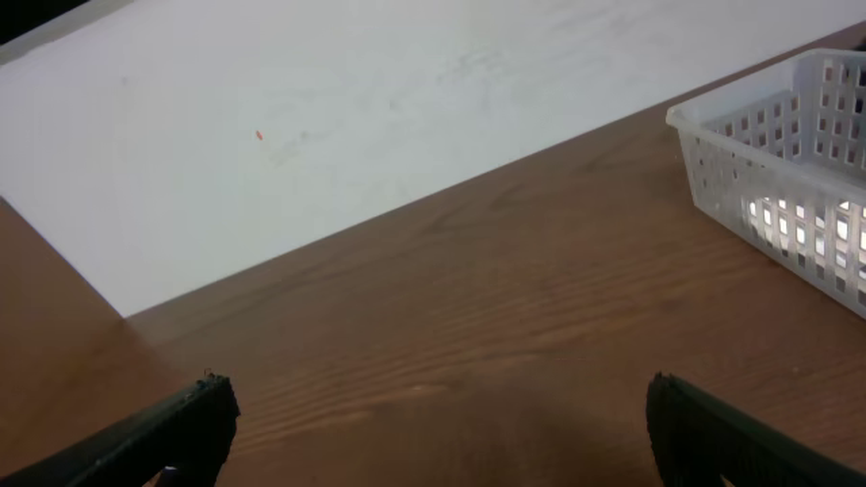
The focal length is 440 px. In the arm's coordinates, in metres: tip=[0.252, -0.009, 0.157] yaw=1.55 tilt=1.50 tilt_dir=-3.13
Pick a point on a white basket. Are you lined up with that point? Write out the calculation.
White basket: at (771, 129)
Going straight down, the gripper lands: below the picture
Offset right in the picture ≈ 0.248 m
Offset up in the picture ≈ 0.291 m
Picture right, in the arm's axes = (cos(yaw), sin(yaw)) = (cos(1.55), sin(1.55)) = (0.021, 1.000)
Picture up, in the arm's axes = (-sin(yaw), cos(yaw)) = (-1.000, 0.021)
Move = offset right · picture right + offset up · picture up = 0.248 · (0.021, 1.000) + 0.291 · (-1.000, 0.021) = (-0.286, 0.254) m
New position = tip + move = (0.252, -0.009) + (-0.286, 0.254) = (-0.034, 0.245) m
Length of the move = √((-0.286)² + 0.254²) = 0.383 m
Lined up (within 0.02 m)? 0.383 ≥ 0.02, so no
